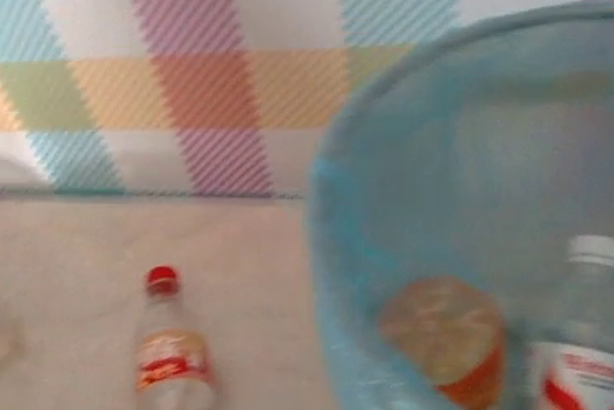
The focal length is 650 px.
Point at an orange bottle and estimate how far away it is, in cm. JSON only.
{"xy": [445, 341], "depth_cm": 30.3}
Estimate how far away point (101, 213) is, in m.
0.708
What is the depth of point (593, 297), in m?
0.430
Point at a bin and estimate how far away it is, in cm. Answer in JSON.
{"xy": [362, 236], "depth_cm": 29.5}
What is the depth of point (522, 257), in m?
0.431
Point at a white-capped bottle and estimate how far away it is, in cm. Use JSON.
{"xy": [585, 351], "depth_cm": 37.8}
